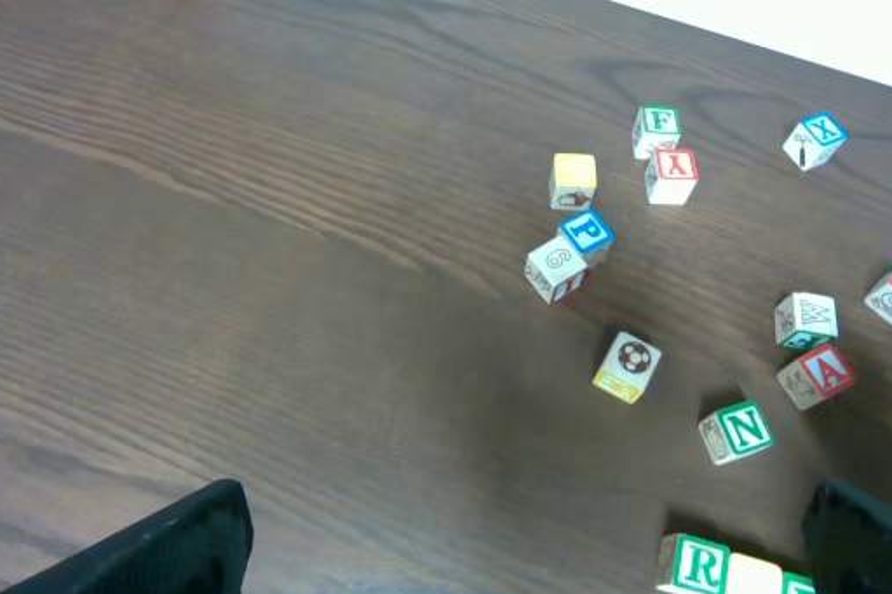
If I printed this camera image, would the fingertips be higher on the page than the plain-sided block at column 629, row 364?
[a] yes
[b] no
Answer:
b
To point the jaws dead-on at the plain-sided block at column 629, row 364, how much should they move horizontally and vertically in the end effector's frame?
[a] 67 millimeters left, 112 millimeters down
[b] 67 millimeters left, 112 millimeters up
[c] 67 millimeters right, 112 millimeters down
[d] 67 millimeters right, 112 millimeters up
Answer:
c
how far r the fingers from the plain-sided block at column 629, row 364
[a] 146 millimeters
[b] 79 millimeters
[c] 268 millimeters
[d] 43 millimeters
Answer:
c
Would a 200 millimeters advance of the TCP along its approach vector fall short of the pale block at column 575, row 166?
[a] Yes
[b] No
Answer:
a
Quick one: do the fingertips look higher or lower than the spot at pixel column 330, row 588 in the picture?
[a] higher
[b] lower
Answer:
a
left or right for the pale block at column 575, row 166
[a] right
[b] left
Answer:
a
